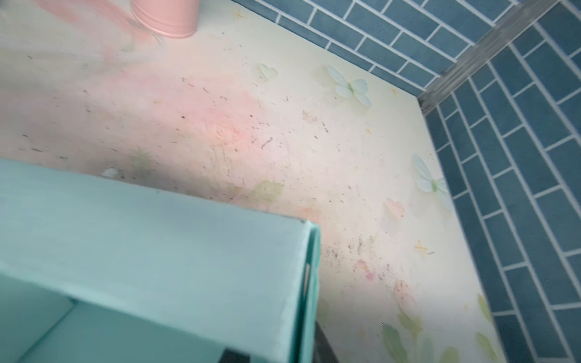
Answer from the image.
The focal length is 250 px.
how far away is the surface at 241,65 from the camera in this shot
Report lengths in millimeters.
The depth is 410 mm.
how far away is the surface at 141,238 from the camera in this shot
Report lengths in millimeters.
The depth is 71 mm.
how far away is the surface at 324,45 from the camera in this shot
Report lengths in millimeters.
The depth is 596 mm.
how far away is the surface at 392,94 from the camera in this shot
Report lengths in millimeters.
The depth is 609 mm.
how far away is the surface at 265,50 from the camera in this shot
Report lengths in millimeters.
The depth is 459 mm.
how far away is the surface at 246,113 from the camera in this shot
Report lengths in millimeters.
The depth is 362 mm.
